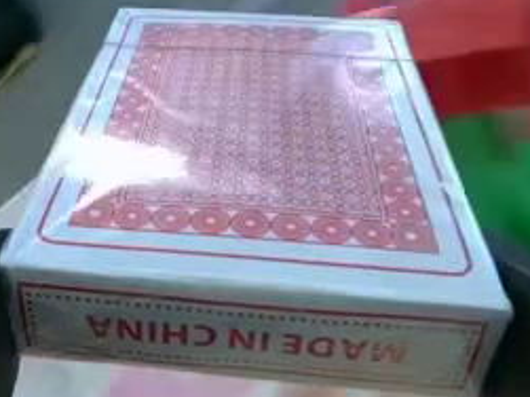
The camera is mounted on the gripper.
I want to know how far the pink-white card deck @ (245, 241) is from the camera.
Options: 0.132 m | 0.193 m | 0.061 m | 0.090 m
0.090 m
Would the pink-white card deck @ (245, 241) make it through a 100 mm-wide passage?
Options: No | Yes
Yes
